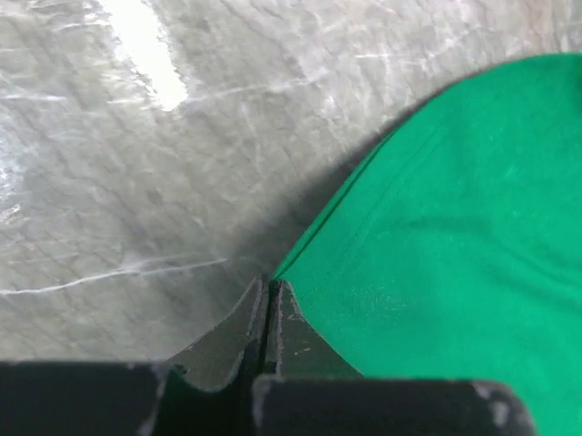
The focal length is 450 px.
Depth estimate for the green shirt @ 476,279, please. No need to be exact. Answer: Around 25 centimetres
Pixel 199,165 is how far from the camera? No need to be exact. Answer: Around 18 centimetres
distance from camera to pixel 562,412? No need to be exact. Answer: Around 33 centimetres
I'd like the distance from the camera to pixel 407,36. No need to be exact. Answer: Around 20 centimetres
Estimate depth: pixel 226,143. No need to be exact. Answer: Around 18 centimetres
